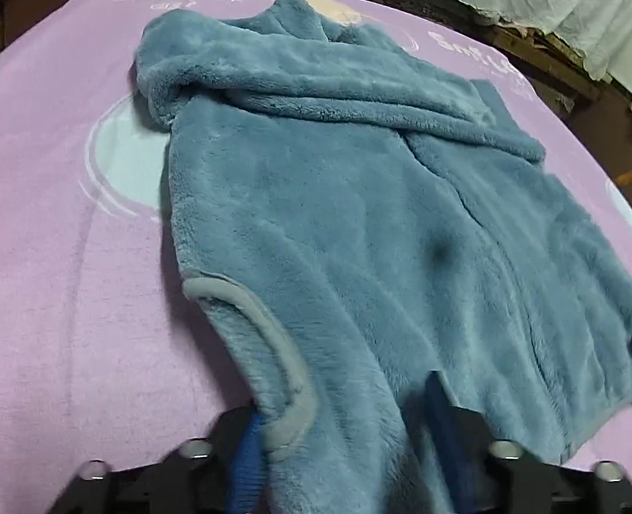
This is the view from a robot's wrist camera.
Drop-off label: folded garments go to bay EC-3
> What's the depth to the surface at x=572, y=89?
1236 millimeters from the camera.
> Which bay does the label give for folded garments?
The label gives bay EC-3.
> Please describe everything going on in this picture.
A fuzzy blue-grey garment lies spread out, with its upper part folded over in a thick roll and a pale grey trim along one curved edge. Two dark gripper jaws with metal bolts reach in from the bottom of the view, close to the fabric. Around it is a pinkish-purple printed cloth, with some pale fabric hanging in the top right corner.
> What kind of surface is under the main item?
It is lying on a pinkish-purple cloth with pale printed shapes.
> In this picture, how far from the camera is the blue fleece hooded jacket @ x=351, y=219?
It's roughly 161 millimeters from the lens.
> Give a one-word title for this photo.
Fleece
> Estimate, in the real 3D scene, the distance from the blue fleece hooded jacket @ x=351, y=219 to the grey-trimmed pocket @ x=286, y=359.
My estimate is 78 millimeters.
